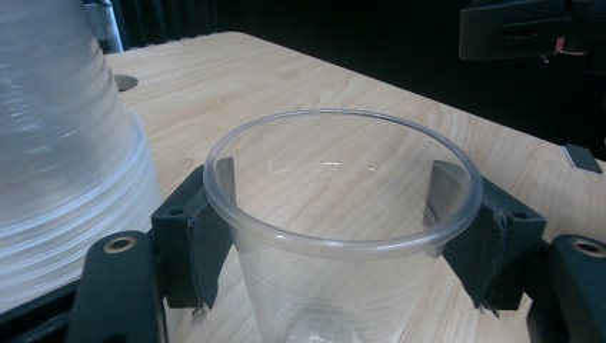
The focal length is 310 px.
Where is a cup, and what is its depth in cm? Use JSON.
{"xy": [362, 160], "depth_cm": 13.3}
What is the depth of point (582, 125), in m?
0.848
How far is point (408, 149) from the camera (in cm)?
11.2
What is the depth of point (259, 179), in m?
0.118
